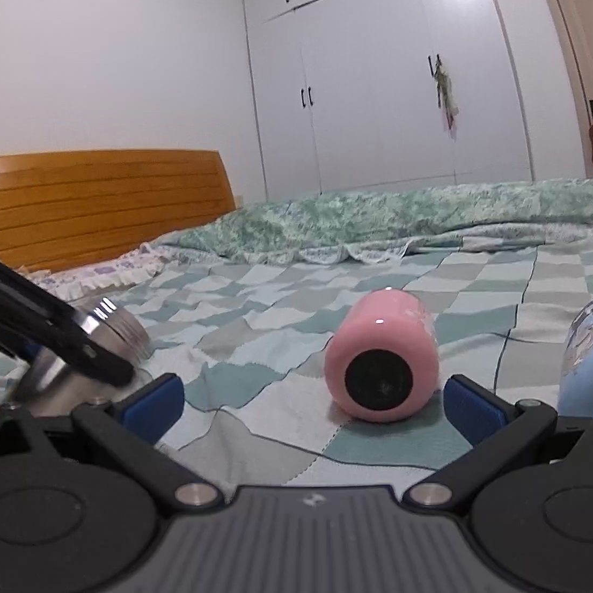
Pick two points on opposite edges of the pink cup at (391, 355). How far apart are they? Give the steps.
Real size ≈ 7.6 cm
Edge pixels: (325, 355), (438, 355)
Size in the image = 438 - 325 = 113 px
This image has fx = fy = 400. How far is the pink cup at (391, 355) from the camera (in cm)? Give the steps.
Distance from the camera = focal length × real size / size in the image = 400 × 7.6 / 113 = 26.9 cm
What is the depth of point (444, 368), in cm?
33.1
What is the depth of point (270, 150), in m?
2.633
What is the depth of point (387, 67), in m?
2.080
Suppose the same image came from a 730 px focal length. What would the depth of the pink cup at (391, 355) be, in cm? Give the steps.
Distance from the camera = focal length × real size / size in the image = 730 × 7.6 / 113 = 49.1 cm
